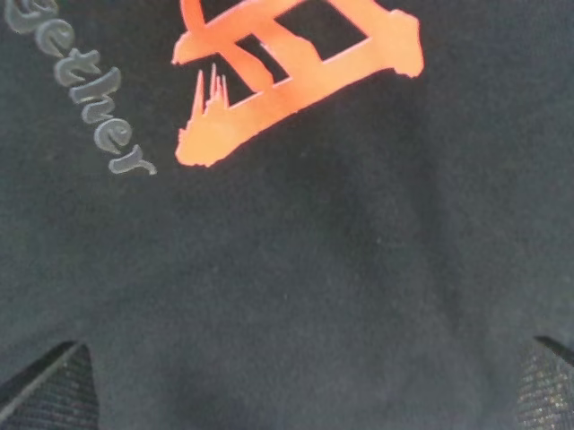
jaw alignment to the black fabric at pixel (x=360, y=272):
1.5 centimeters right, then 0.6 centimeters up
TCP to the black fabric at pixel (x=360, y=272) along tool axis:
2.8 centimeters
